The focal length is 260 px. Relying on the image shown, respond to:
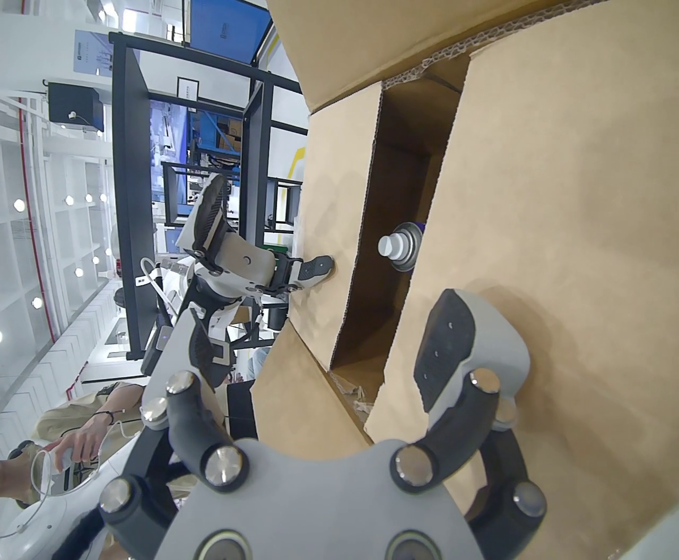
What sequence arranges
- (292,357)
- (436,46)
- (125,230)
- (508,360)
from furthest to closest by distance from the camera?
(125,230) → (292,357) → (436,46) → (508,360)

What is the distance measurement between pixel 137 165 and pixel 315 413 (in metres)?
0.83

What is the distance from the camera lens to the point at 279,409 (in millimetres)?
280

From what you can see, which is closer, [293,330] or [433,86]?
[433,86]

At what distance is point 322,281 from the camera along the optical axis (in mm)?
264

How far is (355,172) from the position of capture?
20.8 centimetres

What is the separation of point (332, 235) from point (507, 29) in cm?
18.0

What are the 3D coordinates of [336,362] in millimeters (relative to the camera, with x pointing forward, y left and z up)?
(250, -8, -79)

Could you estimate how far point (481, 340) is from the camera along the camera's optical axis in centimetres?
7.5

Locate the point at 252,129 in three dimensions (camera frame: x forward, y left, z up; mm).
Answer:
(879, 264, 546)

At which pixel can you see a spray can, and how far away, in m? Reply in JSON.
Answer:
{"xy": [399, 247], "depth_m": 0.201}

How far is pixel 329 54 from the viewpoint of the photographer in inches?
7.12

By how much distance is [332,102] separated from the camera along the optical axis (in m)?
0.22

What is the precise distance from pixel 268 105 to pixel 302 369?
0.73 m

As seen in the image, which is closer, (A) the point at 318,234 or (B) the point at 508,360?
(B) the point at 508,360

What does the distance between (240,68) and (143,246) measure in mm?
564

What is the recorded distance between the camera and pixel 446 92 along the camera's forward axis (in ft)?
0.49

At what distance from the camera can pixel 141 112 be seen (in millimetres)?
695
